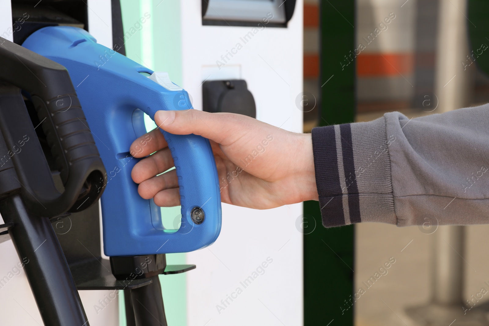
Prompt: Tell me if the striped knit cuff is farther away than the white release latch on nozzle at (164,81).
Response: yes

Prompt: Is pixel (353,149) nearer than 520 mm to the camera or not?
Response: no

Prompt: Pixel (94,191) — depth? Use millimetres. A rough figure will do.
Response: 530 mm

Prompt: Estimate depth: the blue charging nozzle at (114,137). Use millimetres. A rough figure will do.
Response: 623 mm

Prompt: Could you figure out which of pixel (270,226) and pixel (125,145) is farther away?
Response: pixel (270,226)

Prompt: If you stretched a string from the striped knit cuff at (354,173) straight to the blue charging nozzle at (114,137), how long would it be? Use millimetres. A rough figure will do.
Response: 240 mm

